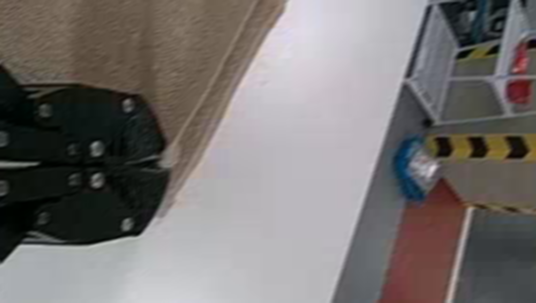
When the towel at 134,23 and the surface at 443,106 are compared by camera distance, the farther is the surface at 443,106.
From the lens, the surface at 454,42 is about 2.36m away.
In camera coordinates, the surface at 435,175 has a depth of 2.05m.
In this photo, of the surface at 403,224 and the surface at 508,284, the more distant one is the surface at 508,284.
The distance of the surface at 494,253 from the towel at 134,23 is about 3.66m.
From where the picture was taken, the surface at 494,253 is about 3.21m away.
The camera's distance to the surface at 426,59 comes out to 2.12m.
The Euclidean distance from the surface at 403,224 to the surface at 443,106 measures 0.73m.
